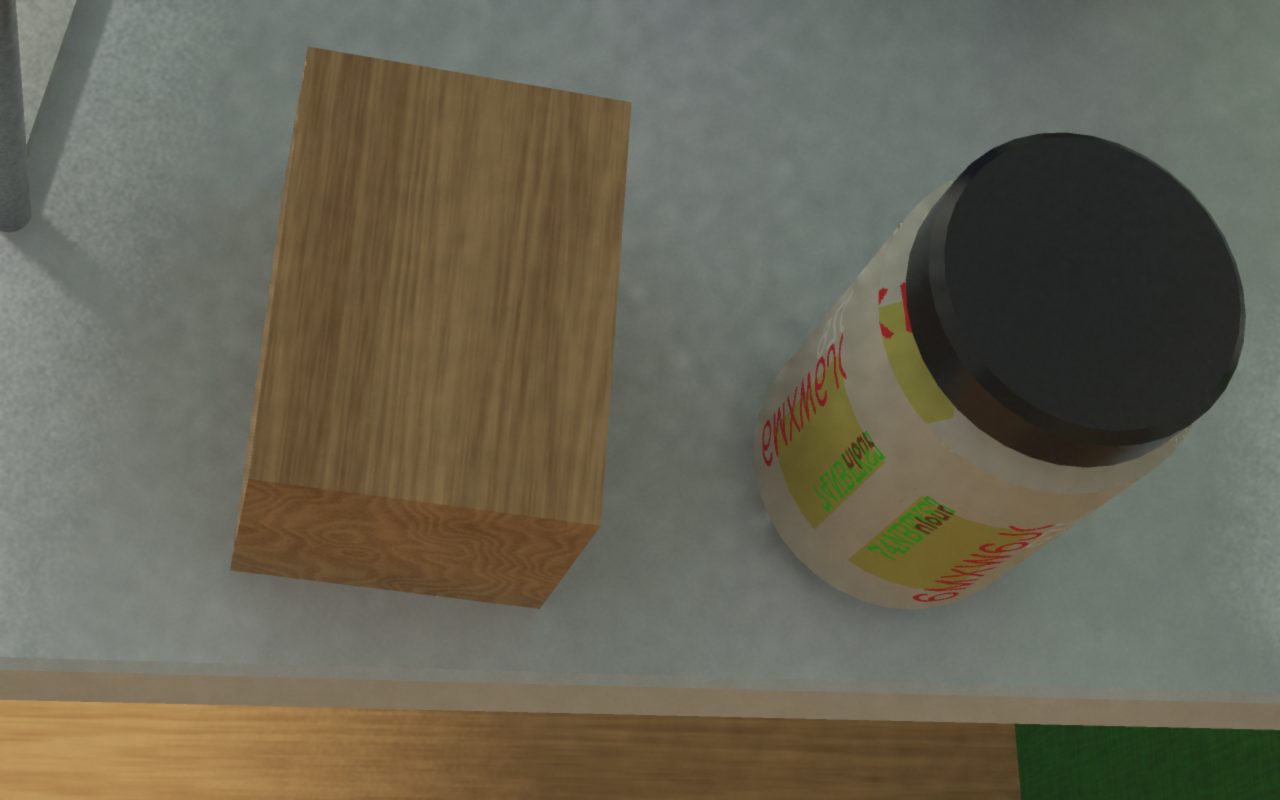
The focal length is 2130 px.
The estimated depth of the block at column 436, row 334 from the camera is 37.6 centimeters.
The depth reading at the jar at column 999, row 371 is 34.6 centimeters.
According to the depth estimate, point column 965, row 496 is 37.3 centimeters from the camera.
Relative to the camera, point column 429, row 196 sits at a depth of 38.5 centimeters.
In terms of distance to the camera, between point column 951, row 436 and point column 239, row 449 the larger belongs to point column 239, row 449.
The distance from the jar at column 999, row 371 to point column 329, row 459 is 11.4 centimeters.
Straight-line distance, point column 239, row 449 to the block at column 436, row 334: 6.5 centimeters.
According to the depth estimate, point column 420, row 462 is 36.7 centimeters from the camera.
